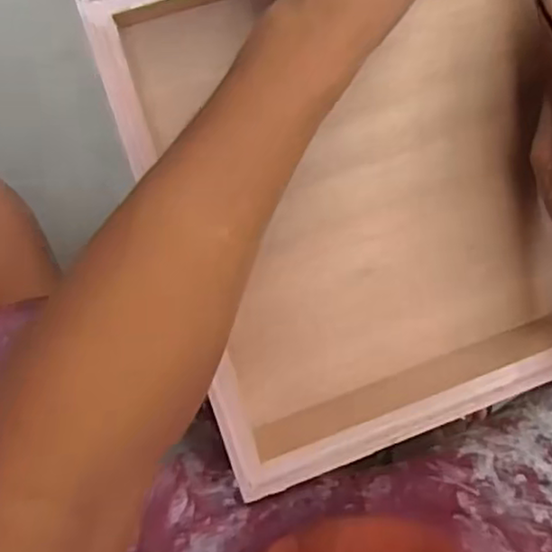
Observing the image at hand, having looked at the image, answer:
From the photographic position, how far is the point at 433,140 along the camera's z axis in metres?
0.44

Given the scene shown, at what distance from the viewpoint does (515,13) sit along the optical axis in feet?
1.35

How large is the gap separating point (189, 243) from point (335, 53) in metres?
0.12

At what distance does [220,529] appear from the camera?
429 mm

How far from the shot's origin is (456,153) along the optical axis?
1.446ft

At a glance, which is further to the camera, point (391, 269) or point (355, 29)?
point (391, 269)

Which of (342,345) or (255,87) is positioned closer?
(255,87)

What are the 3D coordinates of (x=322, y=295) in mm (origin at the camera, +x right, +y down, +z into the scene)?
(33, 10, 450)

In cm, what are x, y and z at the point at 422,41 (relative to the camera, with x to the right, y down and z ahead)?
(10.2, -16.2, 41.7)

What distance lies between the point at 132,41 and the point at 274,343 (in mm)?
219

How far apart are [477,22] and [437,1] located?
0.03 m

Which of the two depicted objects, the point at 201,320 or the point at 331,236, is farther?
the point at 331,236

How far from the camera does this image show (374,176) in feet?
1.43

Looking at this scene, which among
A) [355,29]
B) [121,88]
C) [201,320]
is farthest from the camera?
[121,88]

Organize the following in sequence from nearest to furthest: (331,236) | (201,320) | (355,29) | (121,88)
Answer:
1. (201,320)
2. (355,29)
3. (121,88)
4. (331,236)

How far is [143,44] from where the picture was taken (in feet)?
1.29

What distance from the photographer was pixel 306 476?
41.2 cm

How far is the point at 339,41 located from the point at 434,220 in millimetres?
190

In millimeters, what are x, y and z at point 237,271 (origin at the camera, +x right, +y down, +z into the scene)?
(-17, -4, 295)

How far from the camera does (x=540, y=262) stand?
1.513 feet

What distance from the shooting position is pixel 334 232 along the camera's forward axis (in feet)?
1.45

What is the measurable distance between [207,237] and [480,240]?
0.26 metres

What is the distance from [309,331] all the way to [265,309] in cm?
3.6
